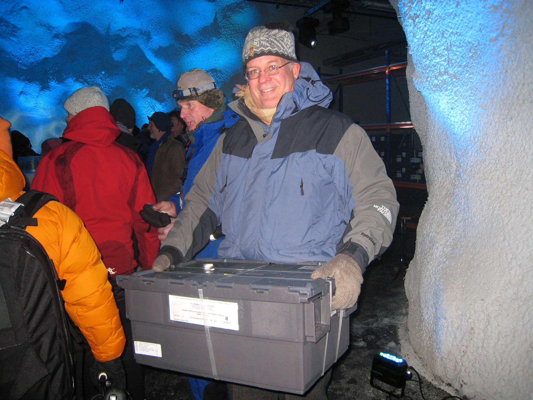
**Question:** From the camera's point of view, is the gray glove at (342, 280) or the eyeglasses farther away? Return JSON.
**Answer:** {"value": "eyeglasses"}

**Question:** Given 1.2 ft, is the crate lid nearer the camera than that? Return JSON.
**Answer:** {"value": false}

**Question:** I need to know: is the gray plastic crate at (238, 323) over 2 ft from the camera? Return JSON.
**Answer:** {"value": true}

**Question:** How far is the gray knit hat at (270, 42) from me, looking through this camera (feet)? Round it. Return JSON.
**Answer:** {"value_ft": 4}

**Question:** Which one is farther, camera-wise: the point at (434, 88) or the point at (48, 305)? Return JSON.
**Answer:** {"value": "point at (434, 88)"}

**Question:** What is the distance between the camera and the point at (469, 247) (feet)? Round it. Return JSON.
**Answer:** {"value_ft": 5}

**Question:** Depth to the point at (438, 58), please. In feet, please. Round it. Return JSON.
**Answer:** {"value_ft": 5}

